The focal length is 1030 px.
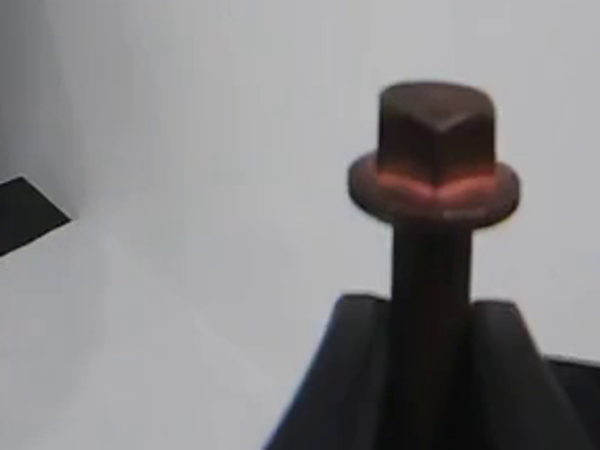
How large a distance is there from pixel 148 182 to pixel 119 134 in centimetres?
3.0

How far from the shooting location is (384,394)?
104 mm

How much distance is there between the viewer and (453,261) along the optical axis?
104 millimetres

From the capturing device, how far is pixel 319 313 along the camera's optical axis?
55.4 centimetres

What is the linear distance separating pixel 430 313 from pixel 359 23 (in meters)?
0.400

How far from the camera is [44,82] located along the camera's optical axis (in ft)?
1.867

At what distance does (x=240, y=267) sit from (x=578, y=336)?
0.182 metres

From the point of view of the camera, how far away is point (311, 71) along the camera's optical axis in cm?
51.1

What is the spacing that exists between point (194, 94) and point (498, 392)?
0.455m

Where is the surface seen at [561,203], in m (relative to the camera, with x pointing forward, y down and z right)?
(0.474, -0.009, 0.121)

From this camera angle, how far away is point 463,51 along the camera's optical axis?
47.2 cm

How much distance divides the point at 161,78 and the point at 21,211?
0.110m

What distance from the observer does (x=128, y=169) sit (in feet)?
1.868

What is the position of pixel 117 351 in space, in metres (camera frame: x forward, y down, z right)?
(0.554, 0.062, -0.091)

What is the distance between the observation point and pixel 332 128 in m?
0.517

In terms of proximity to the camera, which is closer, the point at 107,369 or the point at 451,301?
the point at 451,301

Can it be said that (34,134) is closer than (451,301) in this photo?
No

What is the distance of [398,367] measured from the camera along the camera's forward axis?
4.25 inches

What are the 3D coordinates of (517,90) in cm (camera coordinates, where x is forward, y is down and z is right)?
(46.6, -6.1, 10.0)
